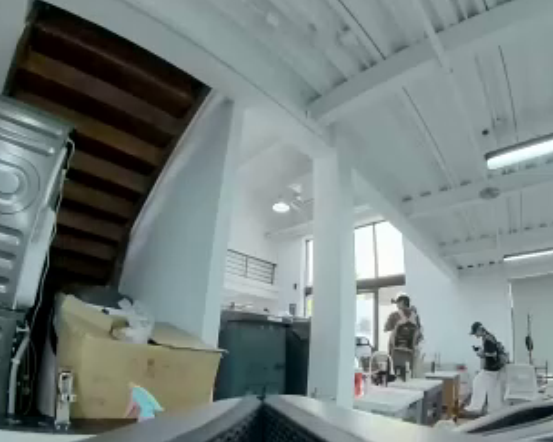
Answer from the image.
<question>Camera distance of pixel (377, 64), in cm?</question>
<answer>about 178.7 cm</answer>
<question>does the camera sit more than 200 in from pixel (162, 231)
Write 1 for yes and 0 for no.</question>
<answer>0</answer>
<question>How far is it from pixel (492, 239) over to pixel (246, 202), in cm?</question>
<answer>about 440.9 cm</answer>
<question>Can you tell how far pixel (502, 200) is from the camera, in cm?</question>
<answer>about 326.7 cm</answer>
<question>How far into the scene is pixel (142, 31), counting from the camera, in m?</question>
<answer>about 1.290 m</answer>
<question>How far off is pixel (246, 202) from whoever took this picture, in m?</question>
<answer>about 4.333 m</answer>
